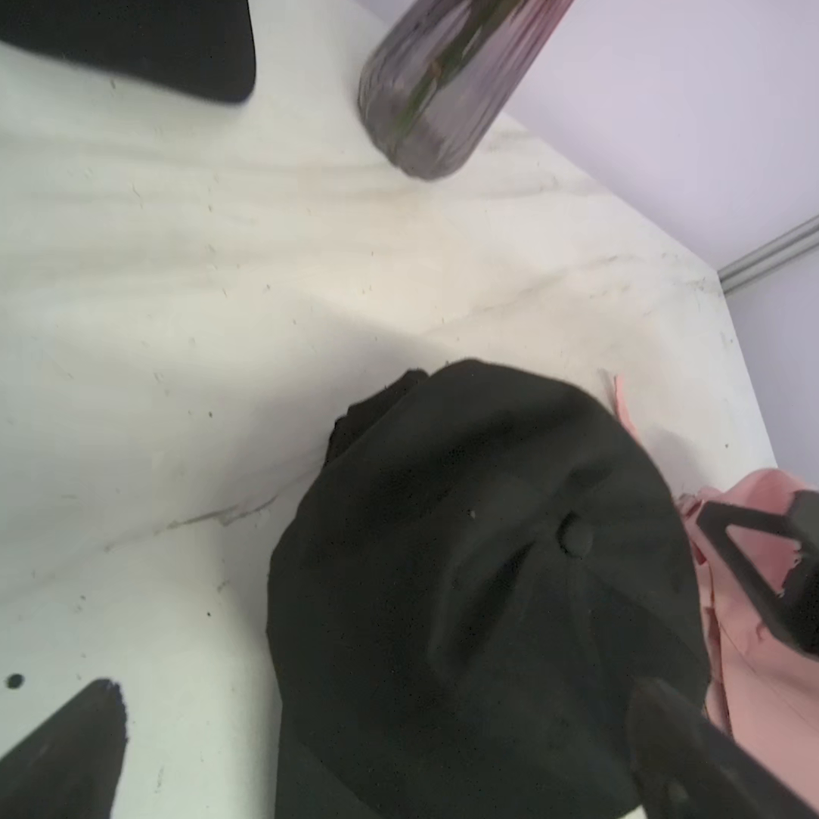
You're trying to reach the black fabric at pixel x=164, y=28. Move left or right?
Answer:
left
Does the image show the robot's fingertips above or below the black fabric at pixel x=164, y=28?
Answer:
below
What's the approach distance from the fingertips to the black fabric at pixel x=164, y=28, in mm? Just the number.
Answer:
301
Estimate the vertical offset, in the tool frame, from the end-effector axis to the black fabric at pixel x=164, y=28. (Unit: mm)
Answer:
up by 146
